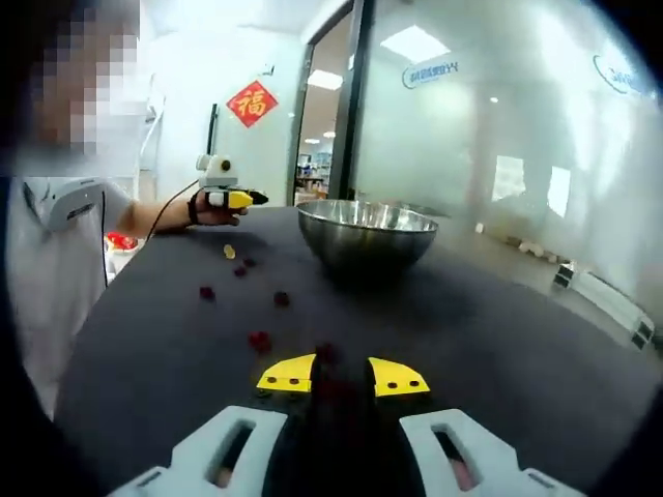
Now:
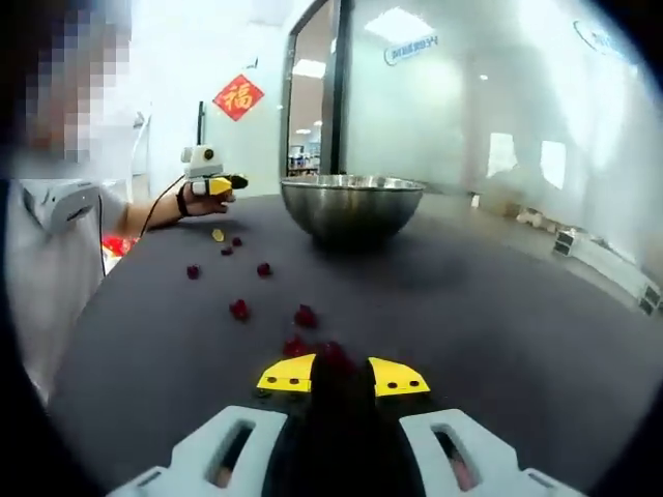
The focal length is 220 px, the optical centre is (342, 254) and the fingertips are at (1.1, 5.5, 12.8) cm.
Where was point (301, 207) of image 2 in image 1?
[318, 239]
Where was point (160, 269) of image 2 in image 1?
[169, 284]
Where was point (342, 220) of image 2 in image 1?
[357, 255]
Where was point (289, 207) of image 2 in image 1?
[305, 235]
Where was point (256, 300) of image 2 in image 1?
[271, 329]
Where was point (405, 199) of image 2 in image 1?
[419, 240]
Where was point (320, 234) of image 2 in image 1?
[334, 265]
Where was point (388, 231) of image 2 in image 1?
[399, 266]
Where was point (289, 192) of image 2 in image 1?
[307, 222]
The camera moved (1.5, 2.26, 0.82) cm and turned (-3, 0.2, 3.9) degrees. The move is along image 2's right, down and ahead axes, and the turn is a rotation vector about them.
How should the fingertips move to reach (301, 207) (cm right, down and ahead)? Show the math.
Same point in image 1: (318, 239)
Lens distortion: too large to triangulate
Depth: about 23.7 cm
Right of the camera: about -4.5 cm
Down from the camera: about -5.2 cm
Offset = (right, down, depth) - fingertips = (-4.5, -5.2, 23.7) - (1.1, 5.5, 12.8) = (-5.6, -10.7, 10.9) cm
Would closing now pinch that exact spot? no
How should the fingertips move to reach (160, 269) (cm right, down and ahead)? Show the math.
Same point in image 1: (169, 284)
Lens distortion: too large to triangulate
Depth: about 20.6 cm
Right of the camera: about -23.1 cm
Down from the camera: about 1.9 cm
Offset = (right, down, depth) - fingertips = (-23.1, 1.9, 20.6) - (1.1, 5.5, 12.8) = (-24.2, -3.6, 7.8) cm
Would closing now pinch that exact spot? no
